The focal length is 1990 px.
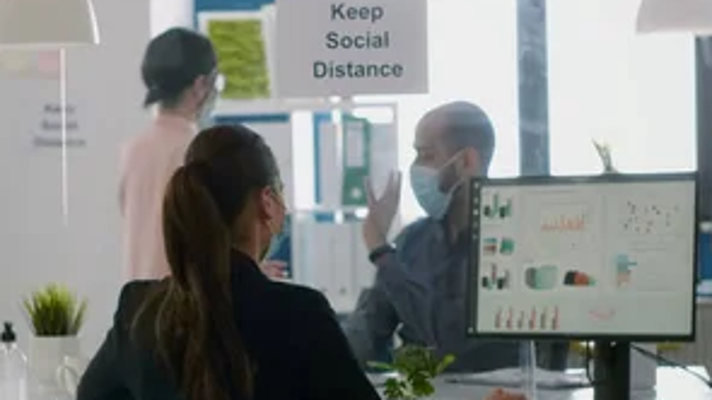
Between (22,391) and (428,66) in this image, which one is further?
(428,66)

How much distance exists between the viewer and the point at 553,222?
3629mm

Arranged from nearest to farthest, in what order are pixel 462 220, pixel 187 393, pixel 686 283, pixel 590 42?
1. pixel 187 393
2. pixel 686 283
3. pixel 462 220
4. pixel 590 42

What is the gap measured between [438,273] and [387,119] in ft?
6.14

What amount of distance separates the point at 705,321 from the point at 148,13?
7.50 ft

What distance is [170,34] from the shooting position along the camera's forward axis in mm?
4868

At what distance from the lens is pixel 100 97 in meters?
6.45

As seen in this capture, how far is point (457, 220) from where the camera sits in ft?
14.4

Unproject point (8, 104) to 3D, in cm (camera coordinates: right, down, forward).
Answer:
(-113, -31, 647)

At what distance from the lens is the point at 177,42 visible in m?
4.86

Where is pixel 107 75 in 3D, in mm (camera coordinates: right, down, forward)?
(-807, -403, 6453)

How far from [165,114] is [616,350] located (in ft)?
5.94

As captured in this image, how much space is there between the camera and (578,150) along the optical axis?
7713mm

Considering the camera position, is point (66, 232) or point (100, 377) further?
point (66, 232)

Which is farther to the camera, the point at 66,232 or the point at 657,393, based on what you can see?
the point at 66,232

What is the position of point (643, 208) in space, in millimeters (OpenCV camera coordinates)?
(513, 15, 3562)

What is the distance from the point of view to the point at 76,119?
6.45 meters

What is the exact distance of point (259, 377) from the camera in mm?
2923

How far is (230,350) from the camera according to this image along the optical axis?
291 cm

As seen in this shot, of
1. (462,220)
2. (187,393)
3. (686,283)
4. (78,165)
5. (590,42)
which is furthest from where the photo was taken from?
(590,42)

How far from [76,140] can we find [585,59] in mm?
2221

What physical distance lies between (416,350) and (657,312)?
0.44 m

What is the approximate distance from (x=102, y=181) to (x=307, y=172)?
0.68m
